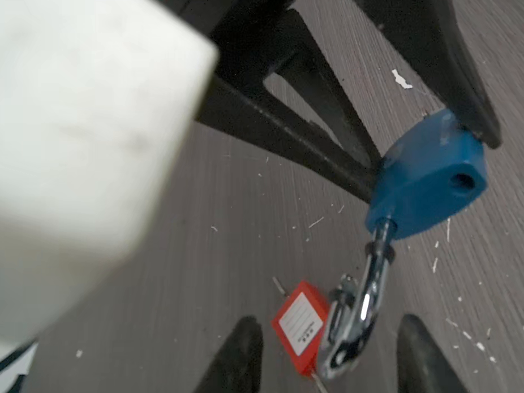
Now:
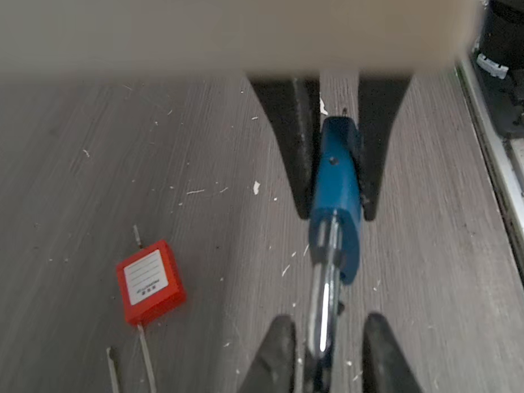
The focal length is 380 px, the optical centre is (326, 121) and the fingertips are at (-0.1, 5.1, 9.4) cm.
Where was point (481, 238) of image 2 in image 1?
out of view
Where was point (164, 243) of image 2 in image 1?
[306, 283]
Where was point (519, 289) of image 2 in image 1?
out of view
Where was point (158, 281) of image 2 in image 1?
[313, 323]
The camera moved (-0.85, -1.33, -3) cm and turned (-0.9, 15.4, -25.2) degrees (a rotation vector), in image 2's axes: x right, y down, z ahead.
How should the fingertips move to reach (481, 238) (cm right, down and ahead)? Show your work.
In image 1: out of view, so can't triangulate
Estimated depth: about 30.3 cm
Right of the camera: about 12.3 cm
Down from the camera: about 8.7 cm
From the fingertips = (right, down, depth) - fingertips = (12.3, 8.7, 30.3) - (-0.1, 5.1, 9.4) = (12.4, 3.6, 20.9) cm
If I closed now, would that point be between the fingertips? no
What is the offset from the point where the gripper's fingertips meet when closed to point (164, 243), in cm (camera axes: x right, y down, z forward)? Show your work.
In image 1: (306, 283)
Lens distortion: small, but non-square pixels can throw off triangulation
Estimated depth: about 30.0 cm
Right of the camera: about -12.8 cm
Down from the camera: about 9.0 cm
From the fingertips = (right, down, depth) - fingertips = (-12.8, 9.0, 30.0) - (-0.1, 5.1, 9.4) = (-12.7, 3.9, 20.6) cm
If I closed now, would that point be between the fingertips? no
